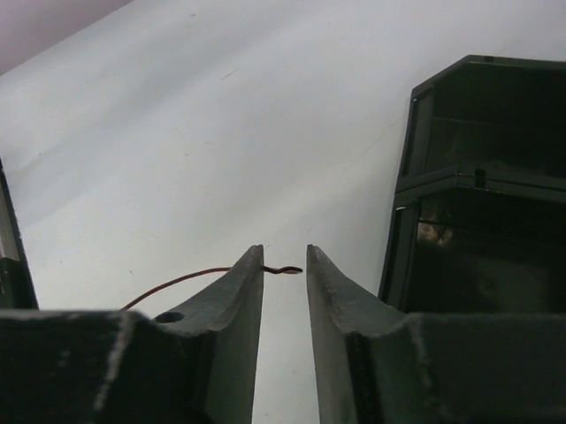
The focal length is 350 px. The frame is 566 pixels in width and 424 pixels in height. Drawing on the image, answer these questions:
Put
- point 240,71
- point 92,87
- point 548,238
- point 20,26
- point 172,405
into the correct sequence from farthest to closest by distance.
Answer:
point 20,26, point 92,87, point 240,71, point 548,238, point 172,405

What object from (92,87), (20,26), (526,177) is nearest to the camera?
(526,177)

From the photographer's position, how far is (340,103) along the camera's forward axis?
1.302ft

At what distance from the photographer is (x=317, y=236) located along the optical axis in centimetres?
34.1

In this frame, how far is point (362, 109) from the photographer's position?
15.33 inches

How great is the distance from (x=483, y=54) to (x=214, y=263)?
0.380 m

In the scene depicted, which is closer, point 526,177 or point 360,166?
point 526,177

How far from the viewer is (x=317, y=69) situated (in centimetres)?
42.2

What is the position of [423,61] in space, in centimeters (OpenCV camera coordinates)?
(15.9, -17.9, 40.1)

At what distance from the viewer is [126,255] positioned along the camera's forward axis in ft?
1.208

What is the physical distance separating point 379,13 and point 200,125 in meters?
0.272

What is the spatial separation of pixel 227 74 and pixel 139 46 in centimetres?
15.9

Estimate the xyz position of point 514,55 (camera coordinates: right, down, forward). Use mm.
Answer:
(255, -179, 384)

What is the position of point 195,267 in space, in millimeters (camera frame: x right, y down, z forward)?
(-93, 54, 350)

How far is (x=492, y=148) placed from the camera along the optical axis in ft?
1.125

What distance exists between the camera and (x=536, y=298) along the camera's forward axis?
286 mm

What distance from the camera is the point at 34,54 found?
570mm

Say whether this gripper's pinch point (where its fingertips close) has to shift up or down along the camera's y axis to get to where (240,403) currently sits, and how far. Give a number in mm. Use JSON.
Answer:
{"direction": "down", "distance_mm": 30}

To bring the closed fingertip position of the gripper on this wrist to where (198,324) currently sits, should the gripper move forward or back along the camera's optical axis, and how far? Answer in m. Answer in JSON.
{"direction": "back", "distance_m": 0.079}

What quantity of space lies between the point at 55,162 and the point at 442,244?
1.523 ft

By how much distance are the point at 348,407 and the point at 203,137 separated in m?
0.385

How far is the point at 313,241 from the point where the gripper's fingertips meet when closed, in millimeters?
192

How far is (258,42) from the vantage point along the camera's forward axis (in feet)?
1.499

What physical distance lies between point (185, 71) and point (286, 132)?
18.1cm

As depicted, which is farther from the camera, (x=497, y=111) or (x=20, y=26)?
(x=20, y=26)

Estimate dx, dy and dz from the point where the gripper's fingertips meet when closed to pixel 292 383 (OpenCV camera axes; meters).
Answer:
(0.006, 0.128, 0.145)

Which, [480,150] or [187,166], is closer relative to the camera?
[480,150]
